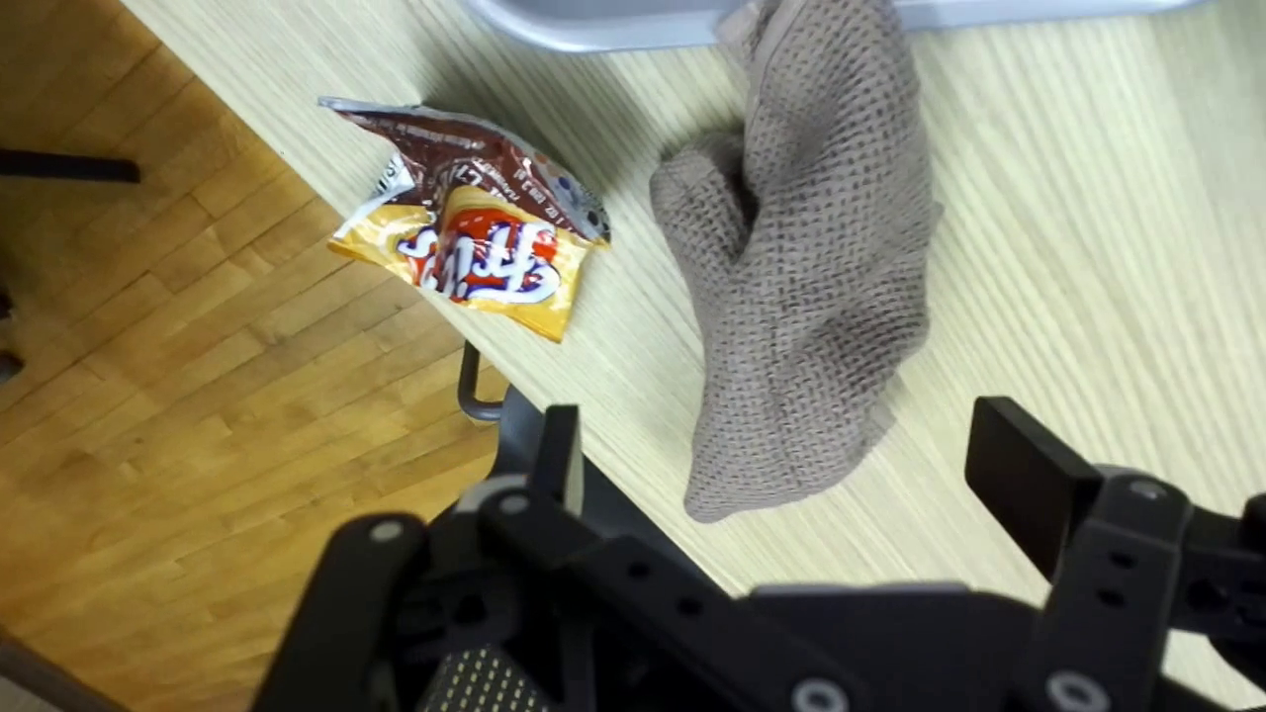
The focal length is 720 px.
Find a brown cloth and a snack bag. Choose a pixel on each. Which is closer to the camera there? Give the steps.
Brown cloth: at (793, 201), depth ≈ 23.3 cm
Snack bag: at (477, 221), depth ≈ 31.1 cm
Depths: 23.3 < 31.1
Closer to the camera: brown cloth
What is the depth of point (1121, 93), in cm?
27.1
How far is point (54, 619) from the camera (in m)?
2.132
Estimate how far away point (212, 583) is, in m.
1.911
